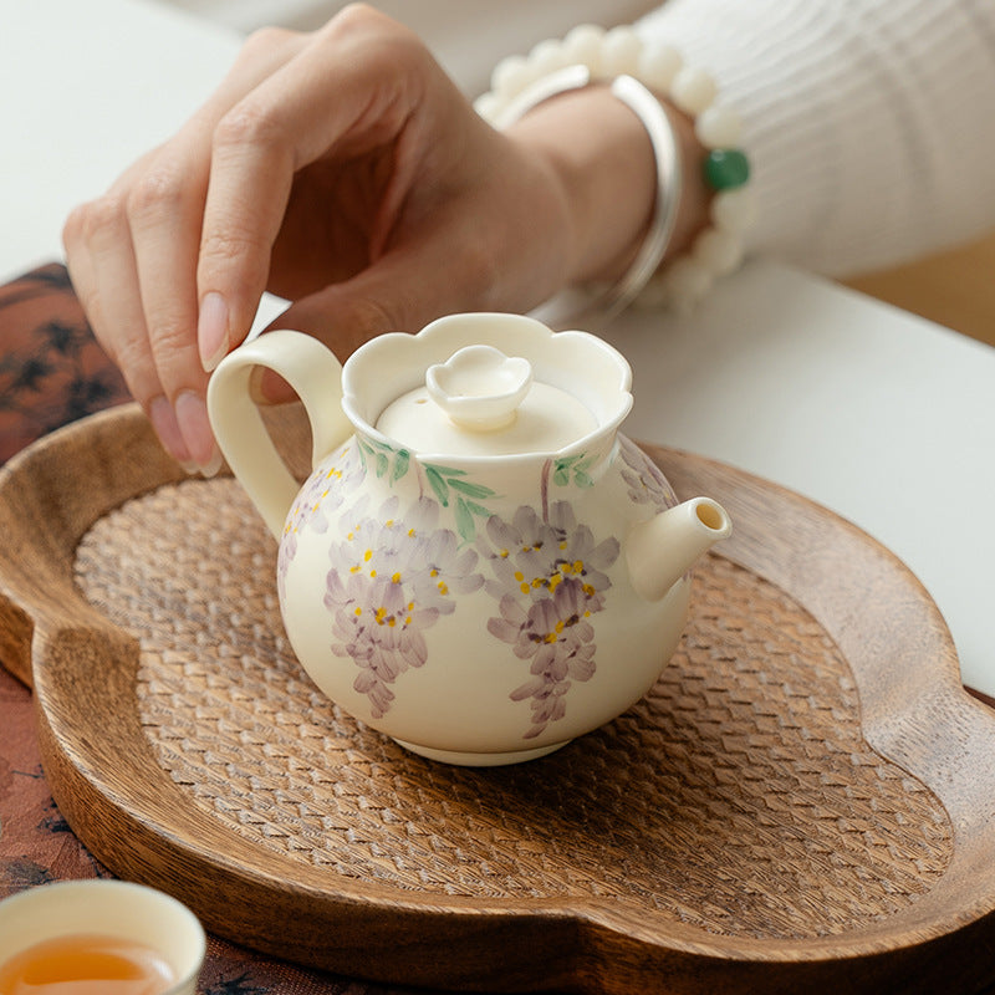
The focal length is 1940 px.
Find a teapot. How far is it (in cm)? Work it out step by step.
Pixel: (469, 530)
Edges: (253, 340), (644, 690)
Span in the image = √((644 - 253)² + (690 - 340)²) = 525 px
Real span ≈ 11.2 cm
Distance = focal length × real span / span in the image = 1940 × 11.2 / 525 = 41.4 cm
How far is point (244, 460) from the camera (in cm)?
46.2
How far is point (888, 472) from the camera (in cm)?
59.2
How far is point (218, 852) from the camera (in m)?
0.395
